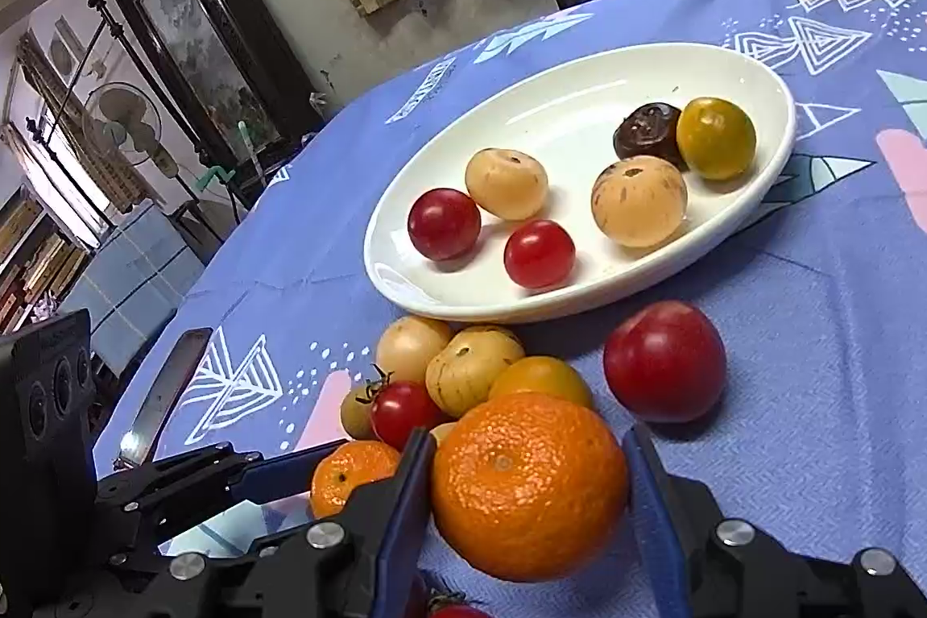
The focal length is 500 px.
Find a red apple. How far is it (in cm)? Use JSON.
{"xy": [666, 357], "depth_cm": 14.4}
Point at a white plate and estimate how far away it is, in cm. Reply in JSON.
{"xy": [563, 113], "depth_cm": 34.3}
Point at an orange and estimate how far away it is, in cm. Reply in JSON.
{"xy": [531, 473], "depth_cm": 9.6}
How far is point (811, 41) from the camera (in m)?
0.29
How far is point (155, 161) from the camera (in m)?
1.69
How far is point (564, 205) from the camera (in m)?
0.27
